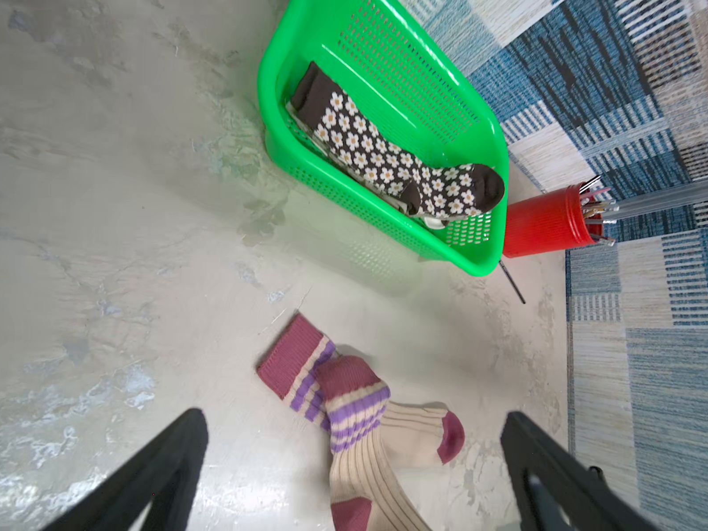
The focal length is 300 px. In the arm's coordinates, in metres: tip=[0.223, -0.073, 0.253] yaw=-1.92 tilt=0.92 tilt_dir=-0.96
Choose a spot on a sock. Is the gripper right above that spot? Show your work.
Sock: pixel (423, 434)
Spot straight below the gripper: (215, 368)
Error right in the image ≈ 0.268 m
Error up in the image ≈ -0.097 m
Image right, in the arm's axes = (cos(yaw), sin(yaw)) = (cos(-1.92), sin(-1.92)) = (-0.342, -0.940)
Image up, in the arm's axes = (-sin(yaw), cos(yaw)) = (0.940, -0.342)
Move = error right × image right + error up × image up = 0.268 × (-0.342, -0.940) + (-0.097) × (0.940, -0.342) = (-0.183, -0.219) m
Goal = tip + move = (0.223, -0.073) + (-0.183, -0.219) = (0.040, -0.292) m
Distance to move = √((-0.183)² + (-0.219)²) = 0.285 m
Lined up (within 0.02 m)? 0.285 ≥ 0.02, so no
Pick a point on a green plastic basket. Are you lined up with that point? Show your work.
Green plastic basket: pixel (364, 39)
Spot straight below the gripper: (215, 368)
Error right in the image ≈ 0.129 m
Error up in the image ≈ 0.384 m
Image right, in the arm's axes = (cos(yaw), sin(yaw)) = (cos(-1.92), sin(-1.92)) = (-0.342, -0.940)
Image up, in the arm's axes = (-sin(yaw), cos(yaw)) = (0.940, -0.342)
Move = error right × image right + error up × image up = 0.129 × (-0.342, -0.940) + 0.384 × (0.940, -0.342) = (0.317, -0.253) m
Goal = tip + move = (0.223, -0.073) + (0.317, -0.253) = (0.540, -0.326) m
Distance to move = √(0.317² + (-0.253)²) = 0.406 m
Lined up (within 0.02 m)? 0.406 ≥ 0.02, so no
